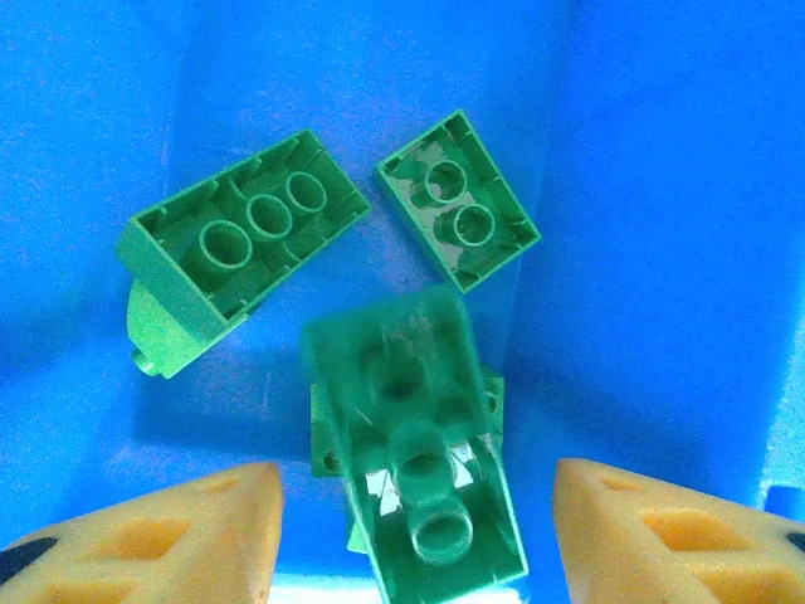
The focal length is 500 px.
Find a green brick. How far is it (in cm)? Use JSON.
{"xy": [462, 210], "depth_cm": 15.5}
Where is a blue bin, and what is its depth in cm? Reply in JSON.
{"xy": [642, 125], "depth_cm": 12.3}
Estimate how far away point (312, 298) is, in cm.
17.1
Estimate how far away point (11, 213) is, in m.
0.093
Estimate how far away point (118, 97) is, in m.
0.125
